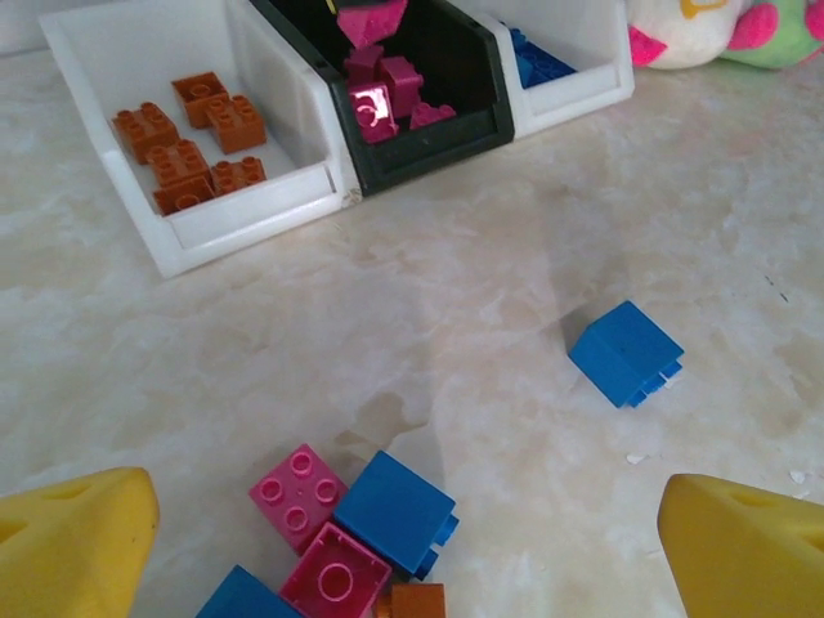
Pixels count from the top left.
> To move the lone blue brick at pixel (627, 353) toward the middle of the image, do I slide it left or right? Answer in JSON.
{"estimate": "left"}
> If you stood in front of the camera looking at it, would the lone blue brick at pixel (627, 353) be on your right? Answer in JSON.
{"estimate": "no"}
